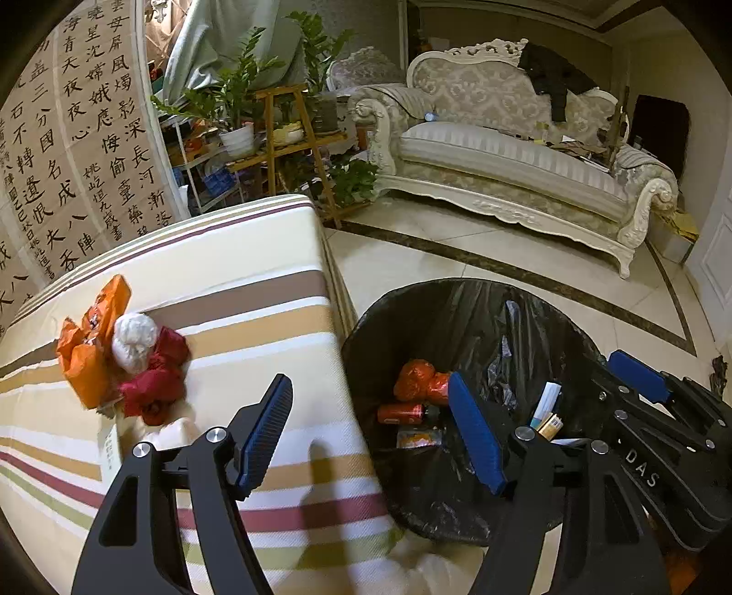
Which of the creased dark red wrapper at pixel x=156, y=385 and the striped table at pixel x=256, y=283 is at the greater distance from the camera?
the striped table
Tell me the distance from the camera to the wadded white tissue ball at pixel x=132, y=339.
around 5.2 in
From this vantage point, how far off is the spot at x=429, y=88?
around 58.1 in
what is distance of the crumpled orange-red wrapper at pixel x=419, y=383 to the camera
around 11.5 in
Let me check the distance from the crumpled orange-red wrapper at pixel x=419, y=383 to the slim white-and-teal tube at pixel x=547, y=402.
around 6.0 in
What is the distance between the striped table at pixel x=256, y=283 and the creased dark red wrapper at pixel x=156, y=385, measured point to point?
around 4.4 in
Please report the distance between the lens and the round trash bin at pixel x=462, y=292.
around 12.2 in
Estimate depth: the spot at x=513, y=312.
around 11.6 in
